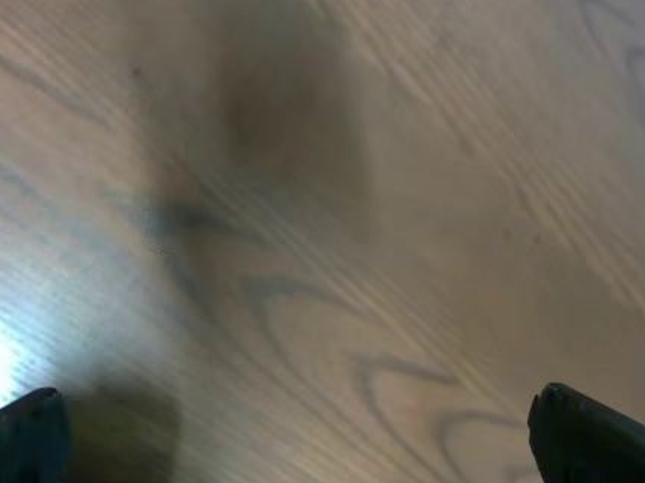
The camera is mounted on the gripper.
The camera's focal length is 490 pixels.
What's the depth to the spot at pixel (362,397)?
400 millimeters.

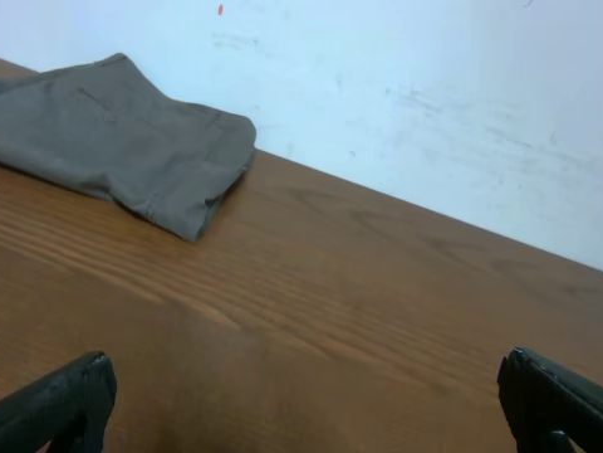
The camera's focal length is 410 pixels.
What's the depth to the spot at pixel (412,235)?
536 millimeters.

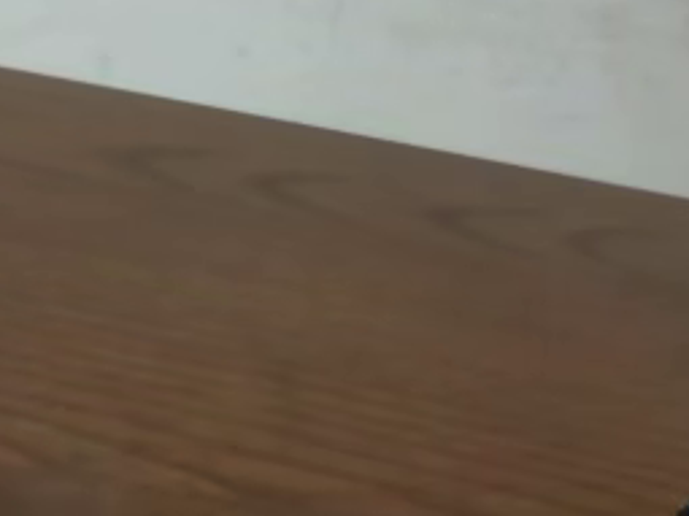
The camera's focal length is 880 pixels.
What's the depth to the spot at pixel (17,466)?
304 millimeters.

